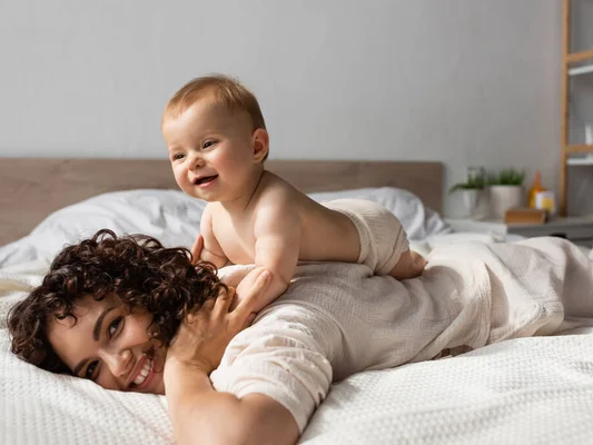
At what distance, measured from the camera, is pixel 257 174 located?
1085mm

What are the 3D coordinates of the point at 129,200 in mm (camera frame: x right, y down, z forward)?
(-604, -79, 2314)

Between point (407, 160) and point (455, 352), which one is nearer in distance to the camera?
point (455, 352)

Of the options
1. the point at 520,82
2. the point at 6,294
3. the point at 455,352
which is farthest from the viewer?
the point at 520,82

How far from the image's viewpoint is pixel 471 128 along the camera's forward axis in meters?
3.42

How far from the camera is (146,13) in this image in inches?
104

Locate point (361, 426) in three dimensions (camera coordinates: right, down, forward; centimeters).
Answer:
(7, 21, 67)

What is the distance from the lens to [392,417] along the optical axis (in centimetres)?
68

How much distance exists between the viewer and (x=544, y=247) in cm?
133

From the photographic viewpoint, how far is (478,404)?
0.72 meters

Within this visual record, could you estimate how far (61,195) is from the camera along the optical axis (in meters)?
2.50

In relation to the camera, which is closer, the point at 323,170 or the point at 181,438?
the point at 181,438

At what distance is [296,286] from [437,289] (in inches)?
12.7

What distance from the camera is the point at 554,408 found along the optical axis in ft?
2.35

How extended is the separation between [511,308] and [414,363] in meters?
0.24

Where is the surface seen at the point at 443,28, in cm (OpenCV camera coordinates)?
(75, -100, 330)

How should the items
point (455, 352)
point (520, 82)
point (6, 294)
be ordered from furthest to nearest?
point (520, 82), point (6, 294), point (455, 352)

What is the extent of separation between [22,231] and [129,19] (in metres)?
0.95

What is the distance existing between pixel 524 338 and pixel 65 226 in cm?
161

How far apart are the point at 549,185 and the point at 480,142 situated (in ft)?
1.90

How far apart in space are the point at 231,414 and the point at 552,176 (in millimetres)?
3446

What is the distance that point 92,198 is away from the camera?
7.85 feet

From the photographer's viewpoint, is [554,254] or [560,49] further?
[560,49]
